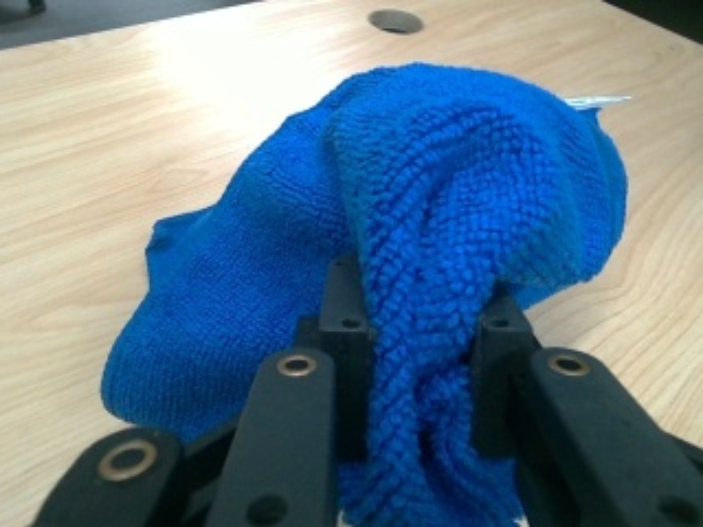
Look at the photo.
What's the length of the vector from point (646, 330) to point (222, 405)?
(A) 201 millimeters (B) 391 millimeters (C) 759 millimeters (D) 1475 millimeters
A
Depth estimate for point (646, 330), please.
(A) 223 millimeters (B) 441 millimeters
A
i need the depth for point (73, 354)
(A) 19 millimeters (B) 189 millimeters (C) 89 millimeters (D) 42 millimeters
B
